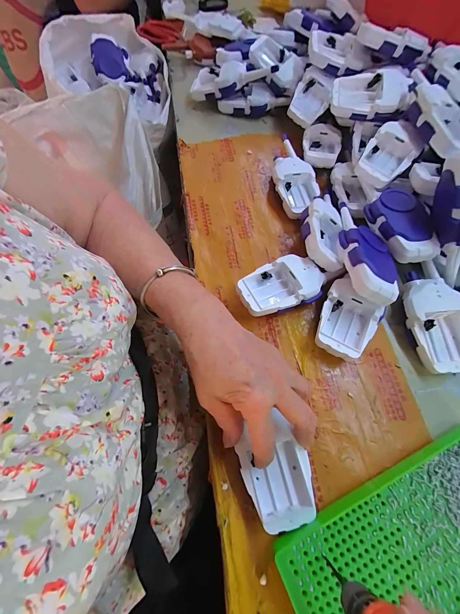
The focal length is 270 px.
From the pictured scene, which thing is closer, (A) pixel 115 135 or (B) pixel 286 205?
(B) pixel 286 205

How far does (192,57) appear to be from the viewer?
58.6cm

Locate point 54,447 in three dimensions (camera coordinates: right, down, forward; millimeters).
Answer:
(-97, 78, 147)

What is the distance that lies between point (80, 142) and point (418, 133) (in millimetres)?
523

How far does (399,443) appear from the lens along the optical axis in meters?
0.275

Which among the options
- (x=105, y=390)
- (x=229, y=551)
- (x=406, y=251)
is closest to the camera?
(x=105, y=390)

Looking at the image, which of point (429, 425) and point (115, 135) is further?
point (115, 135)

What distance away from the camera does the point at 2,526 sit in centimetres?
11.7

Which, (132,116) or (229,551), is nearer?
(229,551)

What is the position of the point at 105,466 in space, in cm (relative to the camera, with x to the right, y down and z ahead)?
(-7.8, 10.0, 16.6)

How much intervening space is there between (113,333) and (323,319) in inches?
8.88

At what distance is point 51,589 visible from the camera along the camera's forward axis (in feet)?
0.402

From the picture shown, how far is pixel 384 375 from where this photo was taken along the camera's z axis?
30.7 cm

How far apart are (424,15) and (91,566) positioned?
28.83 inches

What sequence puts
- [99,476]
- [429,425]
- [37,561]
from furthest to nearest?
1. [429,425]
2. [99,476]
3. [37,561]

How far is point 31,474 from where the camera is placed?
0.437 ft

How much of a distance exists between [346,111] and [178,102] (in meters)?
0.333

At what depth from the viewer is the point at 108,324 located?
0.629ft

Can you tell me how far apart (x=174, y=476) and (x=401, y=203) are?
411mm

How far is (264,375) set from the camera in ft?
0.686

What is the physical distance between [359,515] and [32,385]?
0.934 ft

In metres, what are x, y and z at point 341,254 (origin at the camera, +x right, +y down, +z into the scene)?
(0.137, -0.065, 0.325)

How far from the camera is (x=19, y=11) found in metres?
1.076
